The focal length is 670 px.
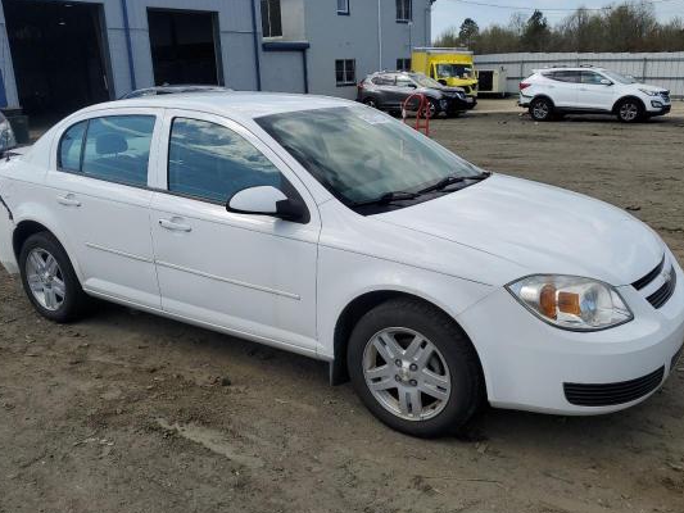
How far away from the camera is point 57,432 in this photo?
11.5ft

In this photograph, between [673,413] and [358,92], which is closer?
[673,413]

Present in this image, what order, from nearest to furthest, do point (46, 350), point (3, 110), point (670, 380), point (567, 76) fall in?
point (670, 380) → point (46, 350) → point (3, 110) → point (567, 76)

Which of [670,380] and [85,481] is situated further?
[670,380]

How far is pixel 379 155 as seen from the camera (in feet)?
13.2

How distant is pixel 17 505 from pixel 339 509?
142 centimetres

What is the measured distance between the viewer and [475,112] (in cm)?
2783

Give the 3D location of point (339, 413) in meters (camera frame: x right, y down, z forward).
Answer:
(-0.01, 0.86, 3.64)

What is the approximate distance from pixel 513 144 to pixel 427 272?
45.5 ft

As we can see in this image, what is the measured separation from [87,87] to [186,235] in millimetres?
31246

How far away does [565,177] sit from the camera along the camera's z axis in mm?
10911

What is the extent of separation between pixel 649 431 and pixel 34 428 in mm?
3204

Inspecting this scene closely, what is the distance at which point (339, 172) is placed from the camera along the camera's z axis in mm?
3682

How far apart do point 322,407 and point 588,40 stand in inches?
2132

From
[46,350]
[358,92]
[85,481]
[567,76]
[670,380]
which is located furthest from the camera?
[358,92]

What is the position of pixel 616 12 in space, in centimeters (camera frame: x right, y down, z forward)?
(2069, -1842, 5076)

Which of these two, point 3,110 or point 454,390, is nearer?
point 454,390

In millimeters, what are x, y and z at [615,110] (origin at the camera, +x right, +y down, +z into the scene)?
(8290, -4417, 20399)

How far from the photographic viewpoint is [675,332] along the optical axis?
10.3ft

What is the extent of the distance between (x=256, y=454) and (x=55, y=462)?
3.20ft

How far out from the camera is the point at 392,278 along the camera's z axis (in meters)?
3.18

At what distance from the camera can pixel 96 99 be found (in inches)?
1232

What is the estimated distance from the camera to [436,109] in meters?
25.4
